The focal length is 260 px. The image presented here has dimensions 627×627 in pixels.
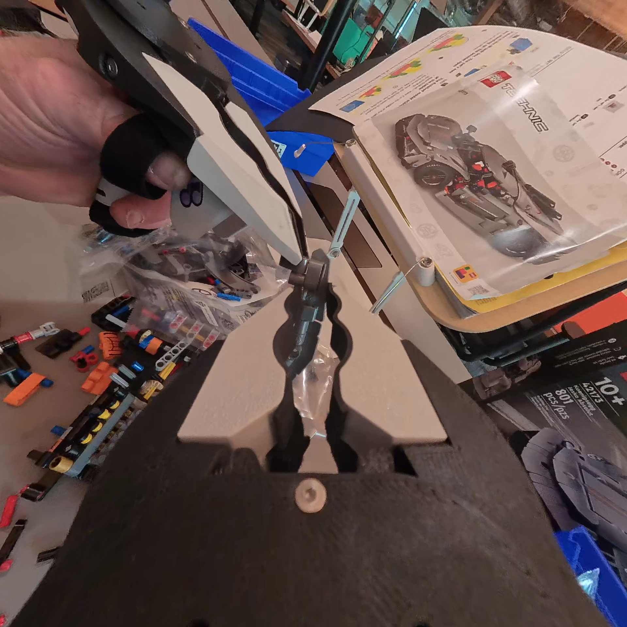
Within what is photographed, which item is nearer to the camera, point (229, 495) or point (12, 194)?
point (229, 495)

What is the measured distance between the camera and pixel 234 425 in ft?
0.216

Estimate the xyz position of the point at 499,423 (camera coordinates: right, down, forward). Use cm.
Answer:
(25.9, 15.3, 36.7)

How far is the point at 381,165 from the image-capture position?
0.980 feet

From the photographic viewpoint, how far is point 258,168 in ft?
0.409

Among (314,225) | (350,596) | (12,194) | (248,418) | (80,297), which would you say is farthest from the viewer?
(314,225)

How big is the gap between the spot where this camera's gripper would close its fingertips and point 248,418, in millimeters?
97

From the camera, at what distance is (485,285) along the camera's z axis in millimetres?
232

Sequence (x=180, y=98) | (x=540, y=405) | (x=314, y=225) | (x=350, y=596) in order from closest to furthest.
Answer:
(x=350, y=596)
(x=180, y=98)
(x=540, y=405)
(x=314, y=225)

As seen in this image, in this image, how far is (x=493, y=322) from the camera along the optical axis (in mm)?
241

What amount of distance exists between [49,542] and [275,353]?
0.207 metres

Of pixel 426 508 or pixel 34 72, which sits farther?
pixel 34 72

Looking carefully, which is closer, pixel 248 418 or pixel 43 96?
pixel 248 418

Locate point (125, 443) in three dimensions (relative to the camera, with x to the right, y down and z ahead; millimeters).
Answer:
(-44, 30, 61)

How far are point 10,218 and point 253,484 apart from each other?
351mm

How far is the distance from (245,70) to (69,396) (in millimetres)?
697

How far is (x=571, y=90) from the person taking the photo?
1.029ft

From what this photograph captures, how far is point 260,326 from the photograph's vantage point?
10.1 cm

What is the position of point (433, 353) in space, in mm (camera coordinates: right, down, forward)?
(233, 77, 511)

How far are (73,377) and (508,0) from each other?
8384 millimetres

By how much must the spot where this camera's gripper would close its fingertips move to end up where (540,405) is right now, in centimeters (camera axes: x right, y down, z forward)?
(28.4, 13.0, 17.7)

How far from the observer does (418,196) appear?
0.281 m

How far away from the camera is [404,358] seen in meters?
0.087

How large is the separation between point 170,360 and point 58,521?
116 millimetres

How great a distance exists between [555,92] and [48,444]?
609 mm

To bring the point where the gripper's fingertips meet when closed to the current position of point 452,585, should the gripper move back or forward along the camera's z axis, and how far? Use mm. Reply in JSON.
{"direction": "back", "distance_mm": 113}

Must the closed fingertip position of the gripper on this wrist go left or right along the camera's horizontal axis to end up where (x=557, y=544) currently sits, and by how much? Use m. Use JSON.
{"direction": "right", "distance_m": 0.043}
